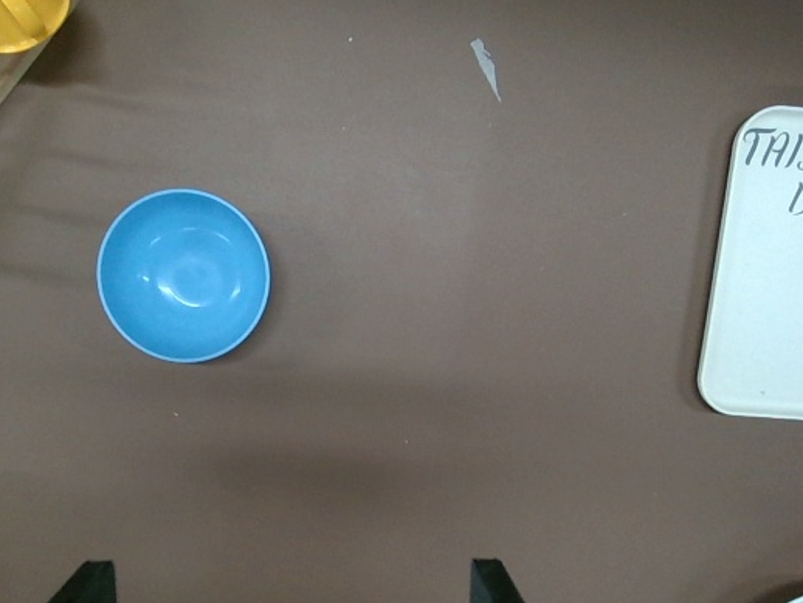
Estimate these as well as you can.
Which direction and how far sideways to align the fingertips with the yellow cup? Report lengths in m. Best guess: 0.203 m left.
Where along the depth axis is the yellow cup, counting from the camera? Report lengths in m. Around 0.395 m.
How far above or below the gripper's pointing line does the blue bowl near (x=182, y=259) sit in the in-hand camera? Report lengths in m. That's 0.103 m up, gripper frame.
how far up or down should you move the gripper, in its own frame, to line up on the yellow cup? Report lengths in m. Moving 0.267 m up aligns it.
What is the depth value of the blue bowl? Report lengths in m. Roughly 0.503 m.
